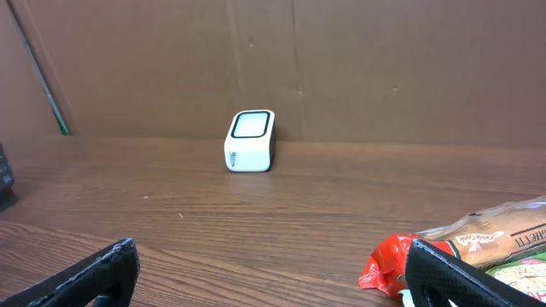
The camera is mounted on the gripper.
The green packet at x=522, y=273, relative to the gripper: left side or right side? Right
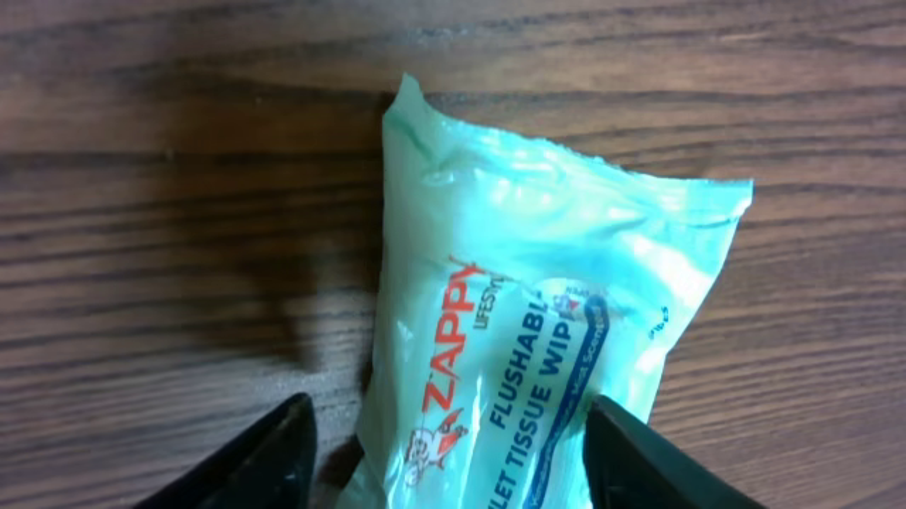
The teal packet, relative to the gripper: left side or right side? Right
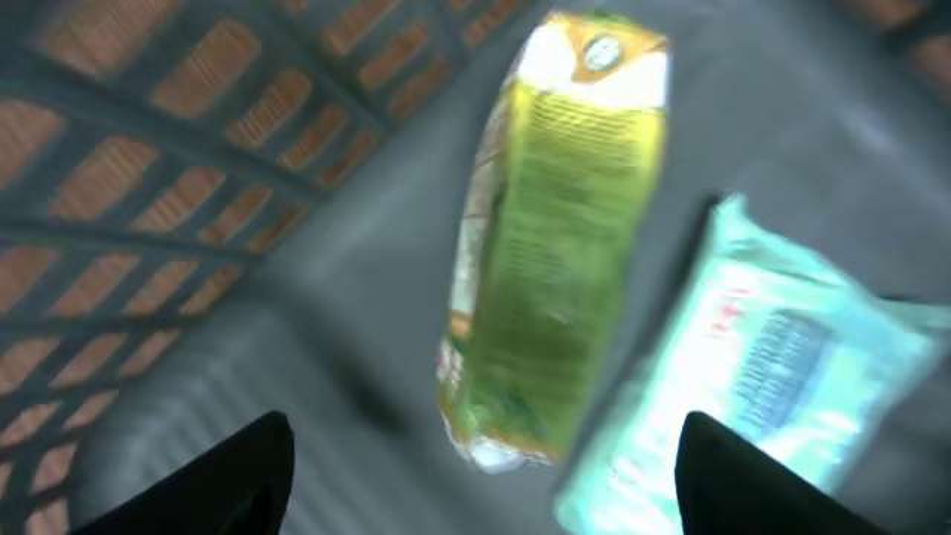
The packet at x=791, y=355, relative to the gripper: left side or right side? Right
